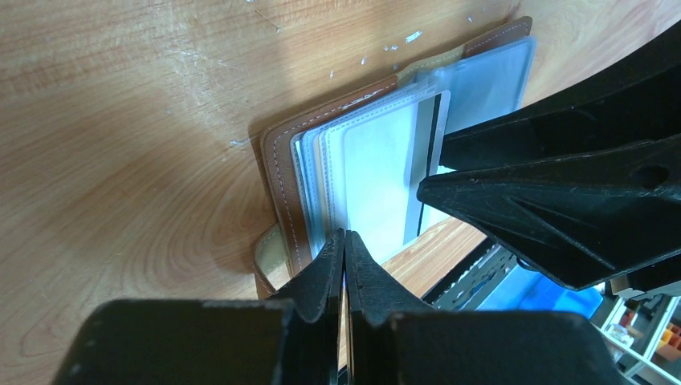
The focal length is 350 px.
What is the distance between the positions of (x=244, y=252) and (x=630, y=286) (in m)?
0.156

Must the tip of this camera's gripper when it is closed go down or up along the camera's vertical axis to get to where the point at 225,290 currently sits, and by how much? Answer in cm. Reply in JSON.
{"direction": "down", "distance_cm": 1.9}

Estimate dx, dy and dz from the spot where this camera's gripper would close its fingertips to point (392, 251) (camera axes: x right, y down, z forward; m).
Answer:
(0.025, 0.012, 0.035)

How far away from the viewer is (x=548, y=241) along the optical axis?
148mm

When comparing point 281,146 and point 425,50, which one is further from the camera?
point 425,50

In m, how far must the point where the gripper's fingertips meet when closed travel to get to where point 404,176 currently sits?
0.038

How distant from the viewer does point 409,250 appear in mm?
227

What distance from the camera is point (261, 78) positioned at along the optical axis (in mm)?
100

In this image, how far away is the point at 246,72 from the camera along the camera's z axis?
96 mm

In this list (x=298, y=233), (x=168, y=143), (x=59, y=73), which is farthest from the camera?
(x=298, y=233)

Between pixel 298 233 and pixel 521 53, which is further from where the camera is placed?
pixel 521 53

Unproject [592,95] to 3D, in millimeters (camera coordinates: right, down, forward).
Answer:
(94, -39, 132)

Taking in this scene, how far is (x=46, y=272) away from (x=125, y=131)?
4.1 centimetres

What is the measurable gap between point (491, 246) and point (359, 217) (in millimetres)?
269

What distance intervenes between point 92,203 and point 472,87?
0.160m

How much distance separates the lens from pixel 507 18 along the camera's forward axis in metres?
0.173

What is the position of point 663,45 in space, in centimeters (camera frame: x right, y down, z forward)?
(11.2, -5.3, 12.1)

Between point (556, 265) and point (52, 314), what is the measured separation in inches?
6.99

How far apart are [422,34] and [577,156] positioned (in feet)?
0.241

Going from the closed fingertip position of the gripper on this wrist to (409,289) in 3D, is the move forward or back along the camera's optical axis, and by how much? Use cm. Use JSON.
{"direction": "forward", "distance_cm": 11.1}

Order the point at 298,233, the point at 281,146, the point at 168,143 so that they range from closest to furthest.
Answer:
the point at 168,143, the point at 281,146, the point at 298,233

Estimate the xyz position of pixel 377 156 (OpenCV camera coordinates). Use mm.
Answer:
(12, -16, 138)

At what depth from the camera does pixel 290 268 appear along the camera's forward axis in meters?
0.148

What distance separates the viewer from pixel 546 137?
147mm

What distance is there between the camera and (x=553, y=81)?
256 millimetres

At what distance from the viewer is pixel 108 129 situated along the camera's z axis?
0.081m

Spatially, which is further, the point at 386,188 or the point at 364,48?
the point at 386,188
